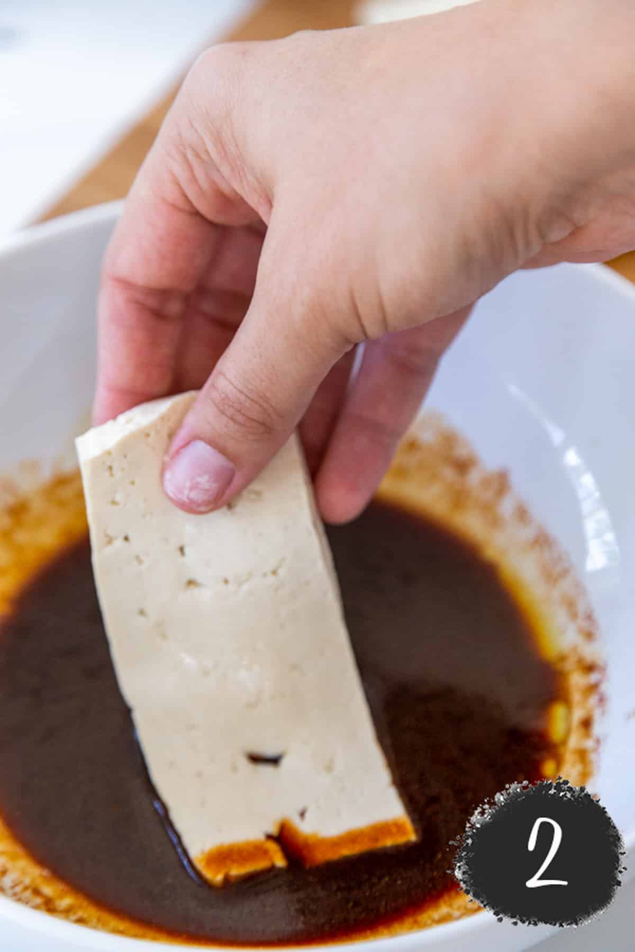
[request] In this image, is the slice of tofu narrower than 3.3 cm?
[reply] no
[request] Where along the depth axis is the slice of tofu, counting from the camera? [centimetres]
[reply] around 35.0 cm
[request] What is the true length of the slice of tofu, not its size in pixels? [centimetres]
[reply] around 11.0 cm
